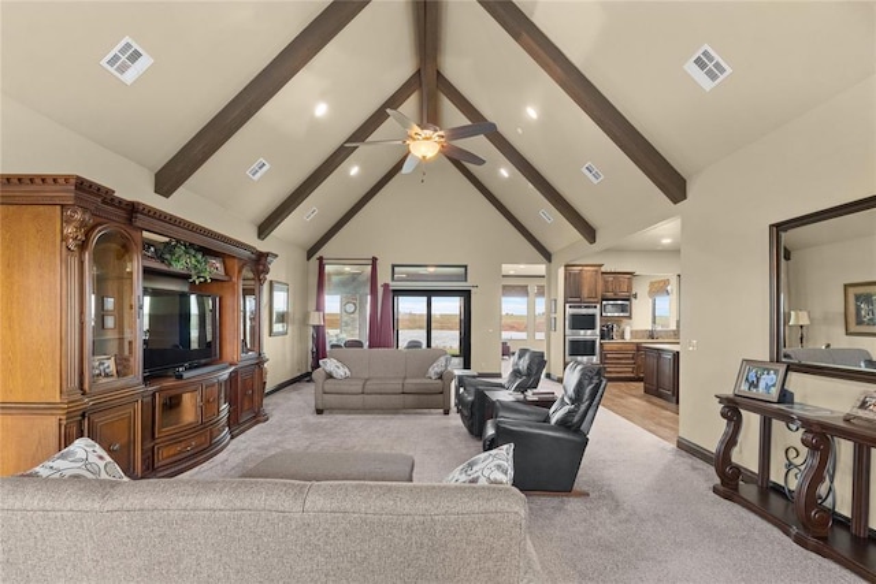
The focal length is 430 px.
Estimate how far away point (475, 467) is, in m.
1.59
